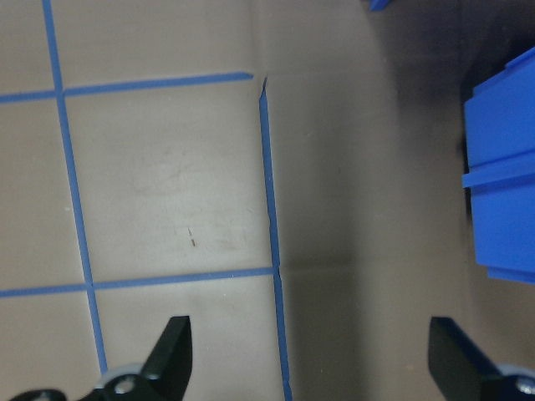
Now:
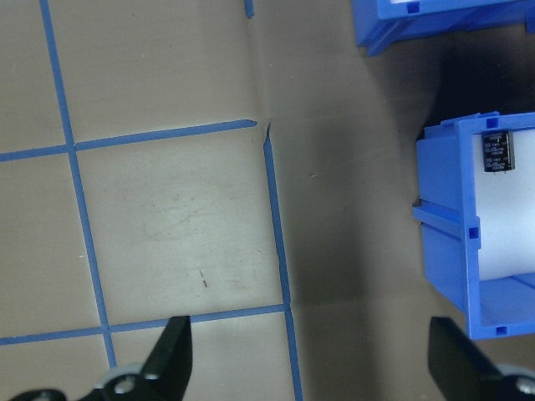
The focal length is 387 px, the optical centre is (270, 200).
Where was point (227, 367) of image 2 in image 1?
[213, 329]
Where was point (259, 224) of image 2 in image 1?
[251, 182]
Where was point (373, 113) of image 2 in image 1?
[373, 71]
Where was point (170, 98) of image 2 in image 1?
[164, 46]
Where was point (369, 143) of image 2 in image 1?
[368, 103]
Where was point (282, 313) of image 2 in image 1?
[270, 276]
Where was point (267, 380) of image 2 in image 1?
[252, 344]
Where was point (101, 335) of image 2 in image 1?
[85, 292]
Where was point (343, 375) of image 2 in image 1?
[331, 342]
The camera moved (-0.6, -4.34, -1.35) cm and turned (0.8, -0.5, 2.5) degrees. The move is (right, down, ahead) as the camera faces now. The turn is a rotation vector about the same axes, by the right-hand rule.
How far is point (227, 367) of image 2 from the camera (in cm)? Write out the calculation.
In image 1: (213, 329)
Lens distortion: small
Corrected for the turn = (213, 329) rotated by (-0.8, 0.5, -2.5) degrees = (222, 337)
Shift in y = 337 − 367 = -30 px
Pixels from centre = 337 − 200 = 137 px
Depth = (focal length × move down − pixels from centre × move ahead) / shift = (387 × (-4.34) − 137 × (-1.35)) / (-30) = (-1679.58 − (-184.95)) / (-30) = -1494.63 / (-30) = 49.8 cm
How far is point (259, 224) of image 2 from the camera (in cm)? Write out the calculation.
In image 1: (251, 182)
Lens distortion: small
Corrected for the turn = (251, 182) rotated by (-0.8, 0.5, -2.5) degrees = (254, 188)
Shift in y = 188 − 224 = -36 px
Pixels from centre = 188 − 200 = -12 px
Depth = (focal length × move down − pixels from centre × move ahead) / shift = (387 × (-4.34) − (-12) × (-1.35)) / (-36) = (-1679.58 − 16.2) / (-36) = -1695.78 / (-36) = 47.1 cm
